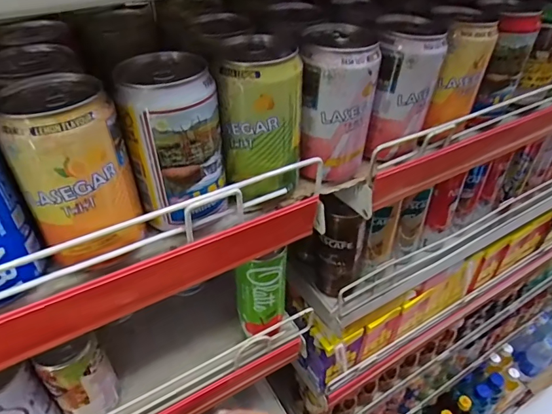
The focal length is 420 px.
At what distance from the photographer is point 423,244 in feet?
1.884

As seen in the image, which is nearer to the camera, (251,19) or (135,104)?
(135,104)

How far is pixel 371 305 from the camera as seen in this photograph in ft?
1.793

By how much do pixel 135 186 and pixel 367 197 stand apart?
0.199 metres

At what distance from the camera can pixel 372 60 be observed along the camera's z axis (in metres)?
0.294

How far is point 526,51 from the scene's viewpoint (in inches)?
14.85

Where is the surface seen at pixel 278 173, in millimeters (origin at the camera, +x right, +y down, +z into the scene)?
(2, -25, 308)

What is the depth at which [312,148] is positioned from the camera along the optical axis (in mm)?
337

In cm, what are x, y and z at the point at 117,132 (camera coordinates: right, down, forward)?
(-9.7, -4.5, 25.4)

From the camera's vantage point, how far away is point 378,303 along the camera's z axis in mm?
550

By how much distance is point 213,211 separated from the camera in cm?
31.2

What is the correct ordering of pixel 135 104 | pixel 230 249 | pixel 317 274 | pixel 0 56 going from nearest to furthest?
pixel 135 104 < pixel 0 56 < pixel 230 249 < pixel 317 274

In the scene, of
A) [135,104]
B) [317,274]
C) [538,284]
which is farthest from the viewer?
[538,284]

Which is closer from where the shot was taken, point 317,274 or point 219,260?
point 219,260

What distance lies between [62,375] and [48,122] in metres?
0.235

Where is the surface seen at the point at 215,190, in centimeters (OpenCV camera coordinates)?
(-4.2, -1.1, 28.8)

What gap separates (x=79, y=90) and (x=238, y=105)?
0.096 m

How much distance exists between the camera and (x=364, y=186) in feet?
1.217

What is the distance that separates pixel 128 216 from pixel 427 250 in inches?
16.84

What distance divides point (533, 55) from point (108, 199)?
411 millimetres

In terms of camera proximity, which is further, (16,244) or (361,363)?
(361,363)

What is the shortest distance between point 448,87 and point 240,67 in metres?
0.202

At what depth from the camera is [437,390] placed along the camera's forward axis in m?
1.078
